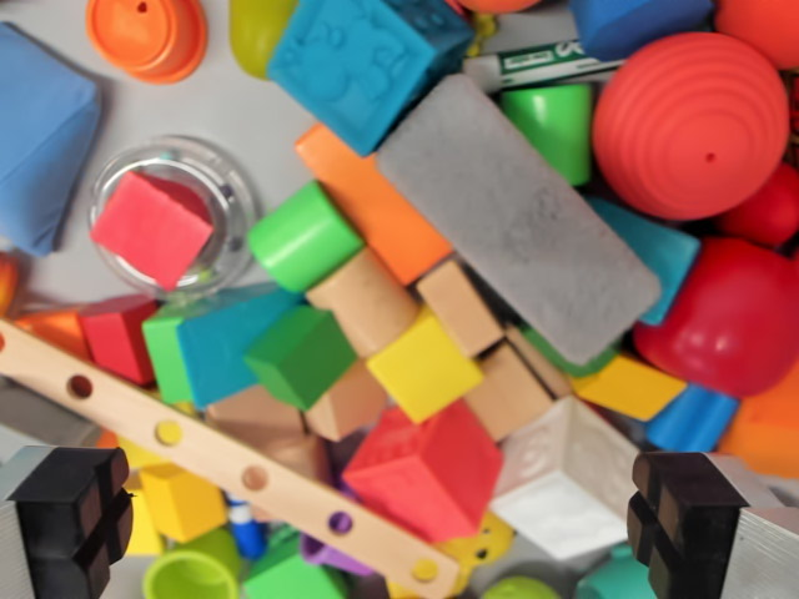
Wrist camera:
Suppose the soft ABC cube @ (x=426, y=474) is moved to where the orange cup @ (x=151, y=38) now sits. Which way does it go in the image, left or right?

left

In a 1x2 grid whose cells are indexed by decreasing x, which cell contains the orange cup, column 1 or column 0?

column 1

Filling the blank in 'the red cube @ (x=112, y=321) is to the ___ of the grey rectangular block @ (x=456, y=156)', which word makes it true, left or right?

left

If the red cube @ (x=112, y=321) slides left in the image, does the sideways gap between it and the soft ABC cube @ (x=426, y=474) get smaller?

no

